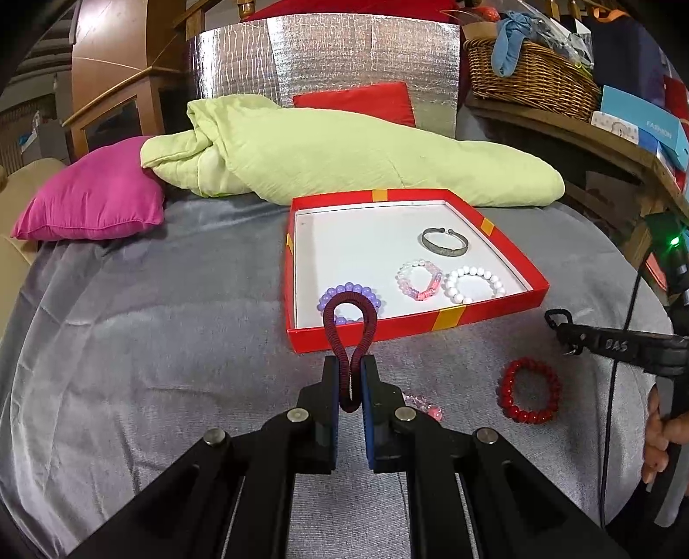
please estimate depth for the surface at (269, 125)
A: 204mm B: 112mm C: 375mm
C: 375mm

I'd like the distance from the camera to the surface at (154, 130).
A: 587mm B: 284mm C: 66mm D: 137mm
A: 587mm

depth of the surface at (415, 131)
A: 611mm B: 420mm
B: 420mm

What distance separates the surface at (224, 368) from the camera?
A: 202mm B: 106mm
A: 202mm

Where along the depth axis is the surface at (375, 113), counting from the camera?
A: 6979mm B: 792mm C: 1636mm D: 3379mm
B: 792mm

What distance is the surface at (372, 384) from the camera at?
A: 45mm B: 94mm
B: 94mm

